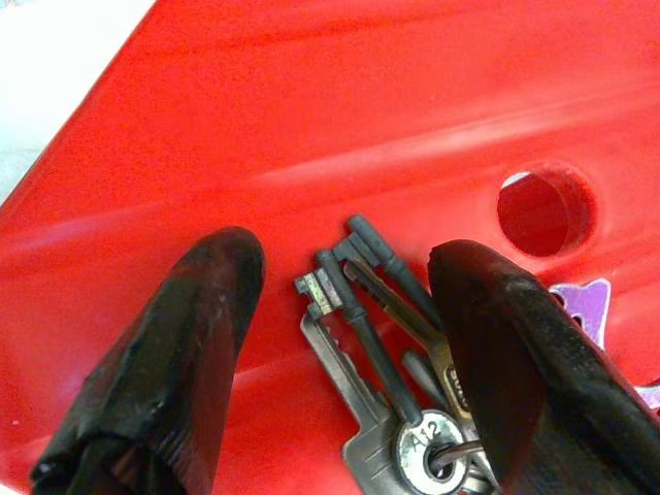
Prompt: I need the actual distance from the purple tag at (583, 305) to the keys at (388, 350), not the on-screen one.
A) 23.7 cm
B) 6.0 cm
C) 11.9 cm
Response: B) 6.0 cm

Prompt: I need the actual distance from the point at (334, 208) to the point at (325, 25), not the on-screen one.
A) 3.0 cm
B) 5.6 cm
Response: B) 5.6 cm

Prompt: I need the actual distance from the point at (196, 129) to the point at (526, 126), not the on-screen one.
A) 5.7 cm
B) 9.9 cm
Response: B) 9.9 cm

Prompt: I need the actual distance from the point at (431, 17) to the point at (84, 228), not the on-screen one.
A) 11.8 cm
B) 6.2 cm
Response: A) 11.8 cm

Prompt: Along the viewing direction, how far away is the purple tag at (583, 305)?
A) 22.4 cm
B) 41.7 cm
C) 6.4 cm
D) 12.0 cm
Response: D) 12.0 cm

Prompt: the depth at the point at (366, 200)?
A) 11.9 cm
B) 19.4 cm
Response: A) 11.9 cm

